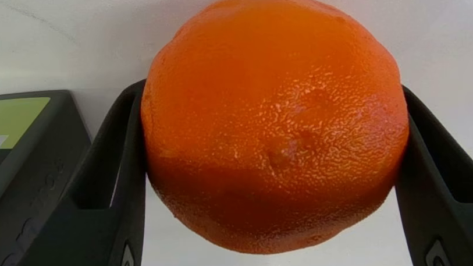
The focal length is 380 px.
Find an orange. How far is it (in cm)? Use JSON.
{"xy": [273, 122], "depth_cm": 7.9}
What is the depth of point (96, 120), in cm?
15.8
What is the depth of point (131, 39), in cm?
14.0
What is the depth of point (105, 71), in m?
0.147
